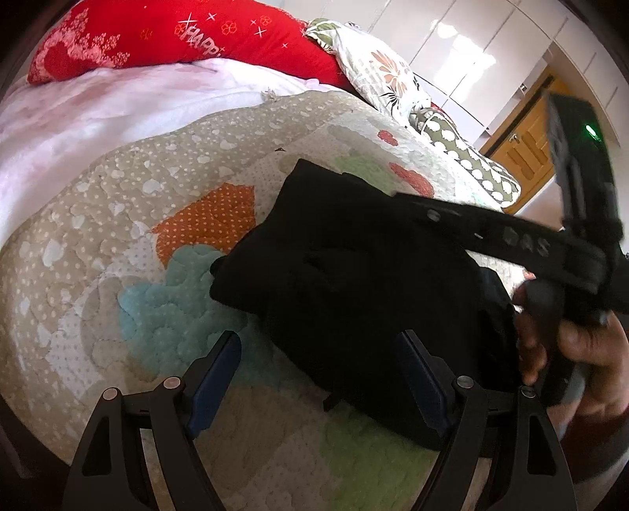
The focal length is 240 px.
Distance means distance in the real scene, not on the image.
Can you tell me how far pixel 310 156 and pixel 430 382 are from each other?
0.279 m

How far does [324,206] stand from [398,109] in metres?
0.634

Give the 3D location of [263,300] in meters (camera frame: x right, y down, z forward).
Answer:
(-0.026, 0.014, 0.116)

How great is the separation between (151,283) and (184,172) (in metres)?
0.114

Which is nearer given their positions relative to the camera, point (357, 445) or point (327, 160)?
point (357, 445)

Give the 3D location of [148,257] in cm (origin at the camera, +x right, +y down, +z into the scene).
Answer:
(-10.7, -0.8, 12.8)

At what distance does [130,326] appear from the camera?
0.101 metres

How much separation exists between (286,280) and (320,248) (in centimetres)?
3.6

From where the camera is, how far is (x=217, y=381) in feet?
0.263

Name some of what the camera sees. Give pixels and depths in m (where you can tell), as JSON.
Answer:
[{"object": "floral pillow", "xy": [377, 67], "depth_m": 0.495}, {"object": "red pillow", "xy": [177, 35]}, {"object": "black pants", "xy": [346, 274]}, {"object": "pink sheet", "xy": [98, 113]}, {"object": "wooden door", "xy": [526, 146]}, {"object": "patterned quilt", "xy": [118, 220], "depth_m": 0.127}]

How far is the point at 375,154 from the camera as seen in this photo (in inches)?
14.41

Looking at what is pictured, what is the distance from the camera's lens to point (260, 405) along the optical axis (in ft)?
0.372

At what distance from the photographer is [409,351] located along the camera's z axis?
0.092 m

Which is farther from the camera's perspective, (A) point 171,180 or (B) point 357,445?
(A) point 171,180

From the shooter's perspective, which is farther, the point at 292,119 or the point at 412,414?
the point at 292,119

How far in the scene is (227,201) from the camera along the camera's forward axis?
183 mm

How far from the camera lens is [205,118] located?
23.7cm

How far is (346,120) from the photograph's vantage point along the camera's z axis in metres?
0.407
